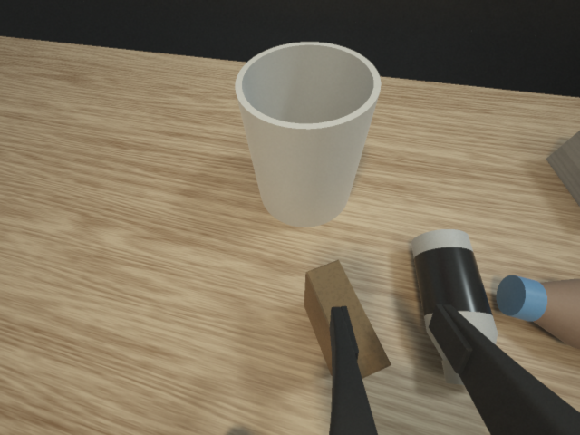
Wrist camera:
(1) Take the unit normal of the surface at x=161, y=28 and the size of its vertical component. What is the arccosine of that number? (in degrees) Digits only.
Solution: 90
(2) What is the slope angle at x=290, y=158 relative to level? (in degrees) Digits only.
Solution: 90
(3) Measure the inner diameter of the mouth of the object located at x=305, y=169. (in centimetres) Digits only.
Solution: 9
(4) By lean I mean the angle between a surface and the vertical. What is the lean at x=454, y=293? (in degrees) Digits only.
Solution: 66
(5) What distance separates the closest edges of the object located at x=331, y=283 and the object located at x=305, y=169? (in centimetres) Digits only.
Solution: 7
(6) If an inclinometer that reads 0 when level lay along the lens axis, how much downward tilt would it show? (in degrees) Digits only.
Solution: 60
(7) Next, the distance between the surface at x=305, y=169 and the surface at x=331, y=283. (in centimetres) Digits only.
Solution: 8
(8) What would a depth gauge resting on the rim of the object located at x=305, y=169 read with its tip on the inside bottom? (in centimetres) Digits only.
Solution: 12
